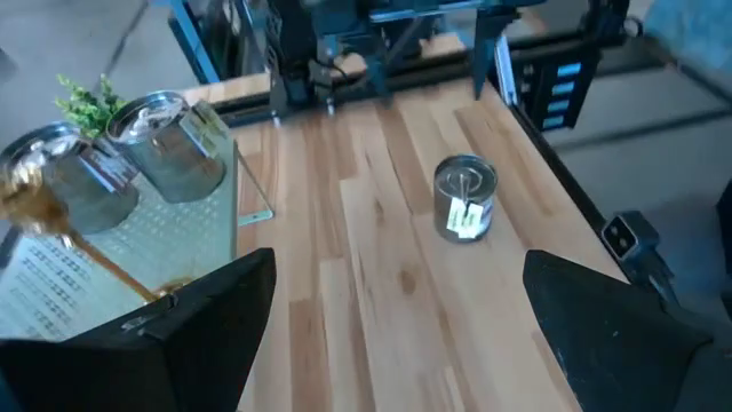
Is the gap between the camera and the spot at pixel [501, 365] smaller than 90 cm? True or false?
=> true
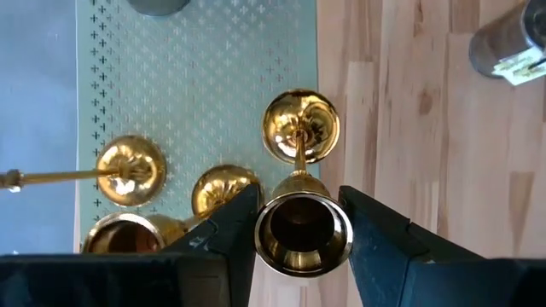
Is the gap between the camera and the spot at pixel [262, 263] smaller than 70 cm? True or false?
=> true
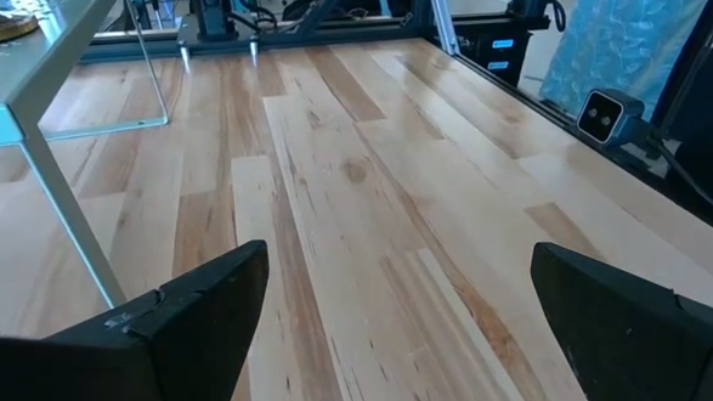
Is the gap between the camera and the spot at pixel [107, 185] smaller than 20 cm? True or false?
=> false
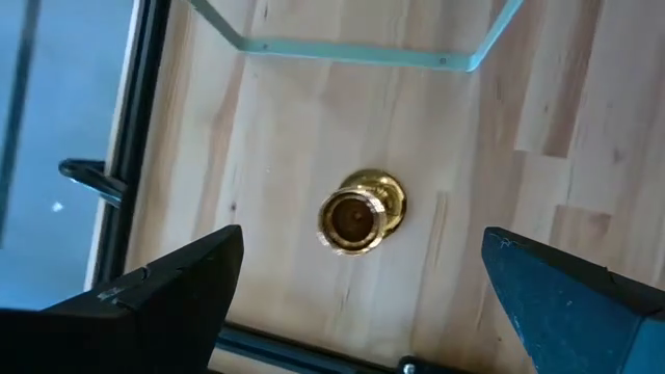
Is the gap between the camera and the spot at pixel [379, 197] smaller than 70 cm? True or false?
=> true
